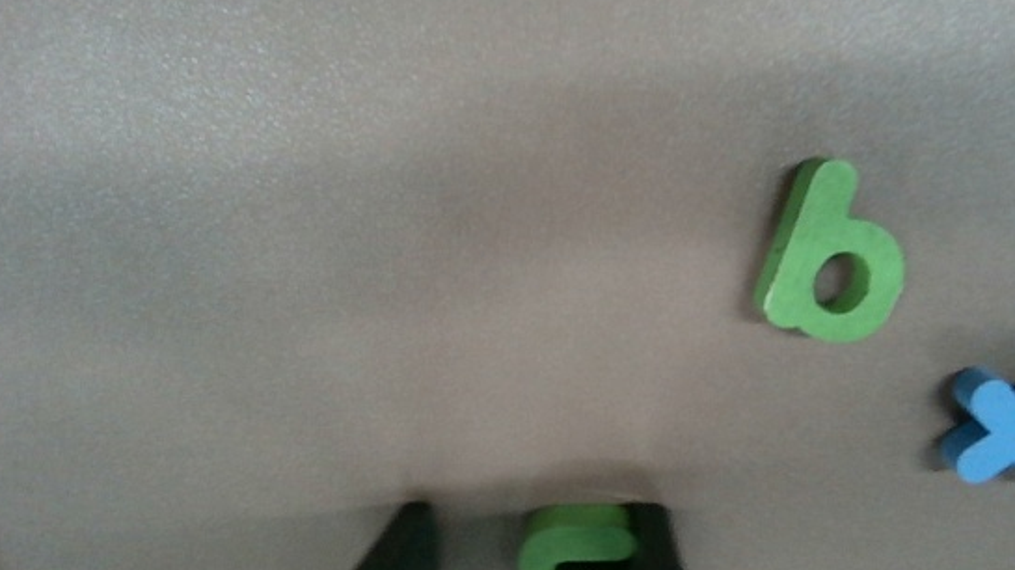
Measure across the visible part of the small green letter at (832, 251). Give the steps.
Physical span ≈ 2.5 cm
Opposite edges: (778, 231), (902, 277)
Span in the image = √((902 - 778)² + (277 - 231)²) = 132 px
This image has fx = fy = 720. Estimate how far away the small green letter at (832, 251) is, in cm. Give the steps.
Distance from the camera = focal length · physical span / span in the image = 720 · 2.5 / 132 = 13.6 cm
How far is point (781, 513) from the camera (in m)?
0.15
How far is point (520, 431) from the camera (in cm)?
14.8
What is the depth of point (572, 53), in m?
0.13
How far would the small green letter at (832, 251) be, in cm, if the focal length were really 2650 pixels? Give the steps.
Distance from the camera = focal length · physical span / span in the image = 2650 · 2.5 / 132 = 50.2 cm
